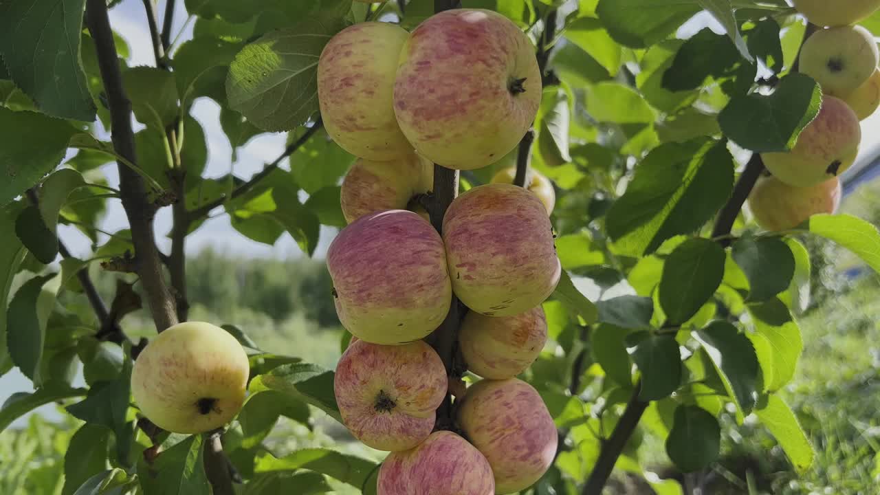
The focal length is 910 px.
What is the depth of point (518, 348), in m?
0.369
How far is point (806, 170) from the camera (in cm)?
49.5
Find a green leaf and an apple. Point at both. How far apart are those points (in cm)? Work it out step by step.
Green leaf: at (671, 194), depth ≈ 49.3 cm
Apple: at (467, 88), depth ≈ 32.6 cm
Gap across the image ≈ 11.9 cm
Depth gap = 49.3 - 32.6 = 16.7 cm
Distance = √(gap across the image² + depth gap²) = √(11.9² + 16.7²) = 20.5 cm
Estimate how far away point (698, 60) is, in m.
0.493
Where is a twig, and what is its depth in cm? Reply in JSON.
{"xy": [257, 177], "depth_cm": 48.5}
